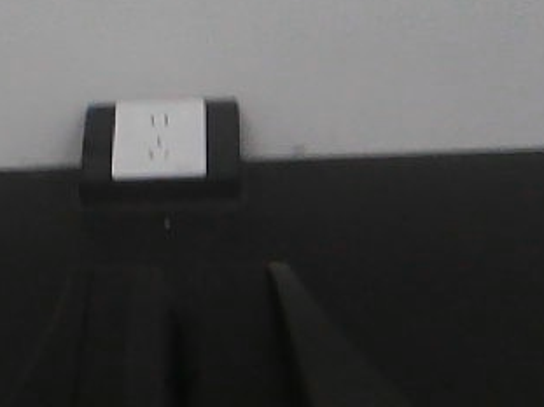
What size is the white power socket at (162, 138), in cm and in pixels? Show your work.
True span ≈ 8.4 cm
Endpoints: (114, 138), (205, 138)
Span in pixels = 205 − 114 = 91 px
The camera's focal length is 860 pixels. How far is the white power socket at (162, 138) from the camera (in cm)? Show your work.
Depth = focal length × true span / span in pixels = 860 × 8.4 / 91 = 79.4 cm
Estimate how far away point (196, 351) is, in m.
0.099
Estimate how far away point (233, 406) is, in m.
0.090
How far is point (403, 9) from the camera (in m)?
0.786
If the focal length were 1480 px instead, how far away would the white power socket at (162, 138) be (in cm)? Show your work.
Depth = focal length × true span / span in pixels = 1480 × 8.4 / 91 = 136.6 cm
